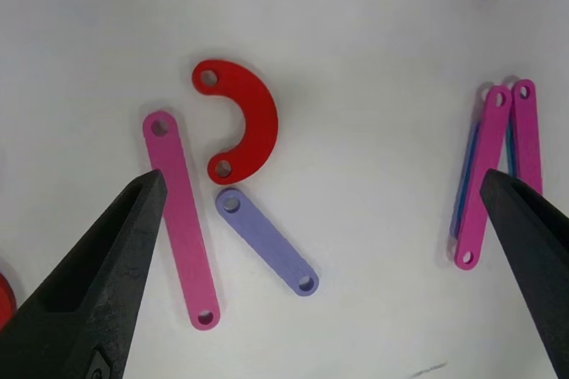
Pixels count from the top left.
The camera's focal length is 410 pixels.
Since the purple strip at pixel (x=267, y=240) won't move, the pink strip at pixel (x=180, y=218) must go to the right in the image to meet it.
In this shot, the vertical image direction of the red curve with respect to the purple strip at pixel (x=267, y=240) is up.
In the camera's frame, moving the red curve at pixel (x=252, y=124) to where the pink strip at pixel (x=180, y=218) is takes 4.0 centimeters to the left, 5.3 centimeters down and 0.2 centimeters back.
